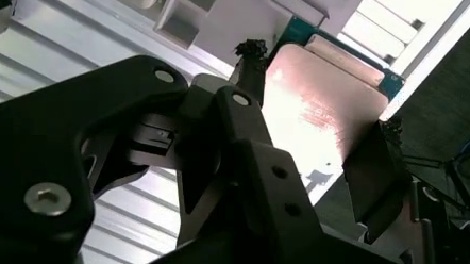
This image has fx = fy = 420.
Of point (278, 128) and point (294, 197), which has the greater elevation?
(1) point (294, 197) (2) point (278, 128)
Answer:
1
